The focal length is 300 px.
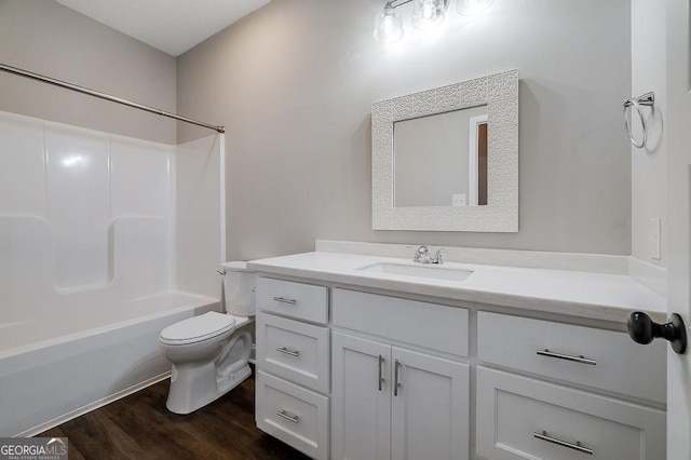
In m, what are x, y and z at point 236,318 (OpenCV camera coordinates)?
(-0.77, 0.62, 2.13)

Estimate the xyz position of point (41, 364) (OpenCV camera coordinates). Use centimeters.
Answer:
(-157, 70, 156)

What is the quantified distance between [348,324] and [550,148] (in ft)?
3.62

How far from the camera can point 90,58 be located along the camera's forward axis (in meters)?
2.35

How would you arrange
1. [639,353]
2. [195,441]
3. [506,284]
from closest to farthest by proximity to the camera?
[639,353] < [506,284] < [195,441]

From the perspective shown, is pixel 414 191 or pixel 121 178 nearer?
pixel 414 191

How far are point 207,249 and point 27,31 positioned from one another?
1882 millimetres

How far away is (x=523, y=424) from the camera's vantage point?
0.85 m

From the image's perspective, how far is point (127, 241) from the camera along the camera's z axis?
2541mm

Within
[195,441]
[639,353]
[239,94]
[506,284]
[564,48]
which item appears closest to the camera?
[639,353]

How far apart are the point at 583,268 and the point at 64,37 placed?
3.54 meters

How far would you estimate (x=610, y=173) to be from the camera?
1145mm

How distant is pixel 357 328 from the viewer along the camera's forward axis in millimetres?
1151

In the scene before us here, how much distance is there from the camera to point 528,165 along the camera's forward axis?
130 cm

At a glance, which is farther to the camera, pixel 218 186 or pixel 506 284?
pixel 218 186

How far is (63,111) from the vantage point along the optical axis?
221cm

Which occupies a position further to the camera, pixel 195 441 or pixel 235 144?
pixel 235 144

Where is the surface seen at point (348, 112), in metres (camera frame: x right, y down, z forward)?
(0.02, -0.71, 1.81)

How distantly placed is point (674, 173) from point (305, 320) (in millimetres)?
1179

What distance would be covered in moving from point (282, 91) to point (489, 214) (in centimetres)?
161

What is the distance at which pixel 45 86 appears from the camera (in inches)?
83.6

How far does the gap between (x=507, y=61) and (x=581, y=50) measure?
26 cm

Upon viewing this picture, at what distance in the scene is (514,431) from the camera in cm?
87
